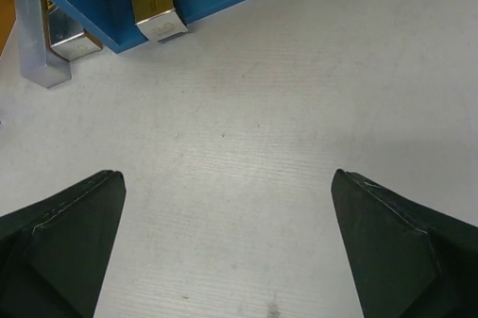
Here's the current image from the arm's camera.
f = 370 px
- If the hand keeps moving straight where it points, how far until the fingertips are level with the silver box at (44,68)?
A: 6 cm
B: 12 cm
C: 25 cm
D: 3 cm
- C
- Q: lateral offset of the silver box at (44,68) from the end effector's fingertips.
A: right: 21 cm
B: left: 21 cm
- B
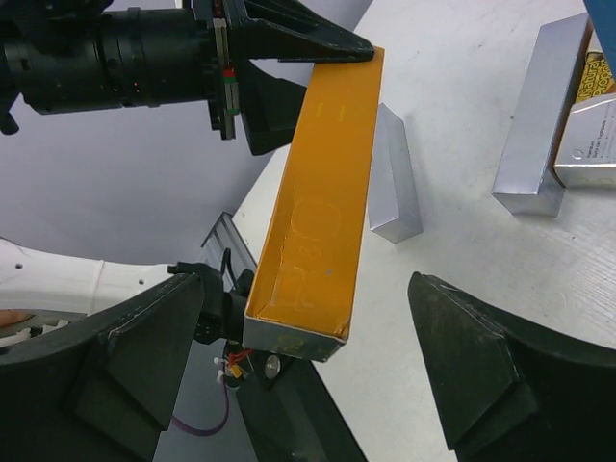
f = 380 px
- If the hand keeps moving straight where it points, how far until the fingertips are level with the silver box at (526,187)?
A: 29 cm
B: 13 cm
- B
- Q: lateral offset of the silver box at (526,187) from the end effector's fingertips.
A: left: 18 cm
B: right: 18 cm
- B
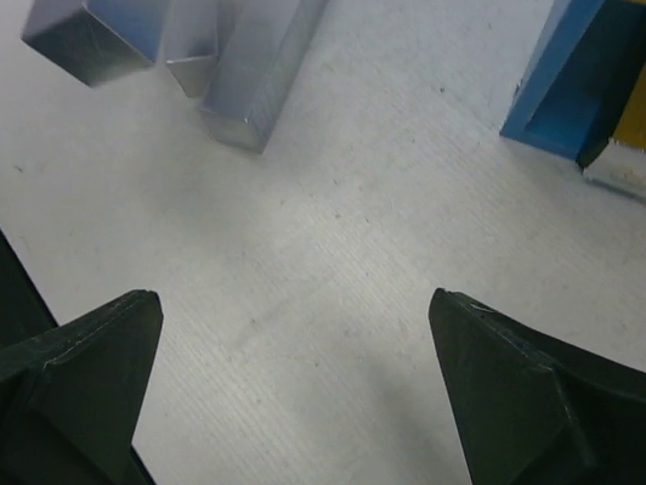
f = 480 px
- If the hand keeps moving straight where it points, how far until the fingertips are level with the silver box at (254,75)?
A: 14 cm
B: 20 cm
- B
